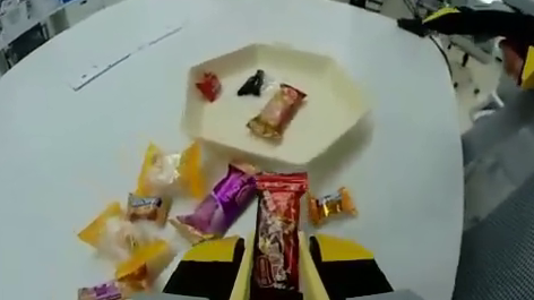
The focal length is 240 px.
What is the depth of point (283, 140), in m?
0.245
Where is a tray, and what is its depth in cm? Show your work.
Position in the image: (341, 111)
Opposite edges: (188, 85), (359, 120)
Size in pixels = √((359 − 188)² + (120 − 85)²) = 175 px
Physical size ≈ 20.3 cm
Depth = focal length × physical size / size in pixels = 240 × 20.3 / 175 = 27.8 cm
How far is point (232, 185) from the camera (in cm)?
19.1
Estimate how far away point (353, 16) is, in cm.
58.6
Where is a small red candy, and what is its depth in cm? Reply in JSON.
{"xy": [208, 85], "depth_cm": 27.9}
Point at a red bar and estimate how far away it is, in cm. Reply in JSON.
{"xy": [278, 236], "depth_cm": 12.4}
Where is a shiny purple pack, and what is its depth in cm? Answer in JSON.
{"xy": [220, 202], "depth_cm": 17.8}
